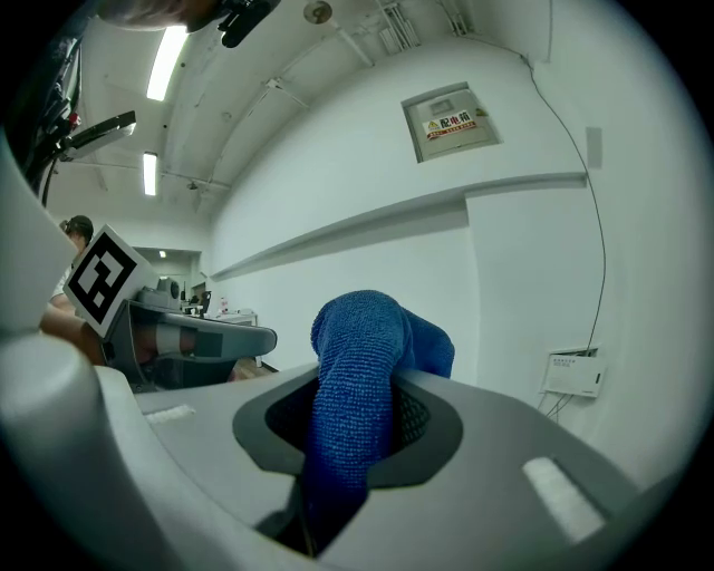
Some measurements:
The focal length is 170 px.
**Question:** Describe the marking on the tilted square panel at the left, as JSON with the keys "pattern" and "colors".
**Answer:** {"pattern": "blocky square fiducial marker", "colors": ["black", "white"]}

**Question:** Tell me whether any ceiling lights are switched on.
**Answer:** Yes, they are on.

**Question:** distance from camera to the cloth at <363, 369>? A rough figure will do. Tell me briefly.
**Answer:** The cloth at <363, 369> sits about 3 inches away.

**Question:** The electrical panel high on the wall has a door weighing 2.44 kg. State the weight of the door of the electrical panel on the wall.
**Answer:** The door of the electrical panel weighs 2.44 kg.

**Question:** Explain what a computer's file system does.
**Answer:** A file system organizes how data is stored, named and retrieved on a storage device.

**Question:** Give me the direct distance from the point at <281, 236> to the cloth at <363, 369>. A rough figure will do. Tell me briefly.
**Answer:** My estimate is 65 inches.

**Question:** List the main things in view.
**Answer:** In view are a blue cloth, grey gripper parts, a black-and-white marker, a person, ceiling lights, a wall panel with a warning sign, a small white wall box and a hanging cable.

